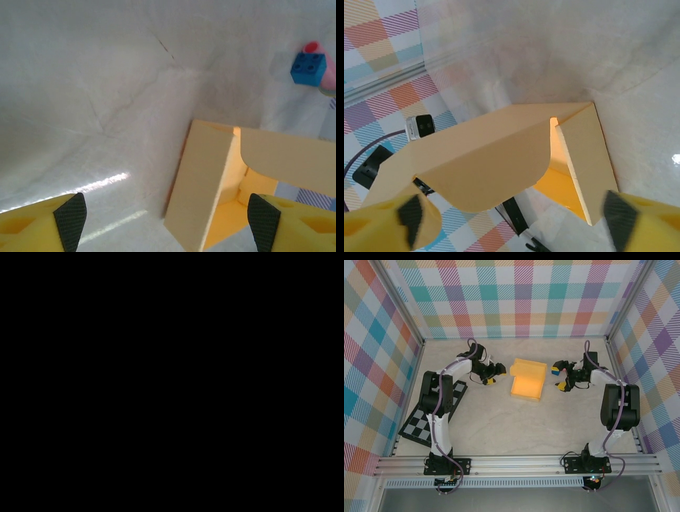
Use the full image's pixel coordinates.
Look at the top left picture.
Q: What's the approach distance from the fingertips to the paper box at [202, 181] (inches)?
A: 2.3 in
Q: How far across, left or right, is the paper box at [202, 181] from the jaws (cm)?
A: right: 2.9 cm
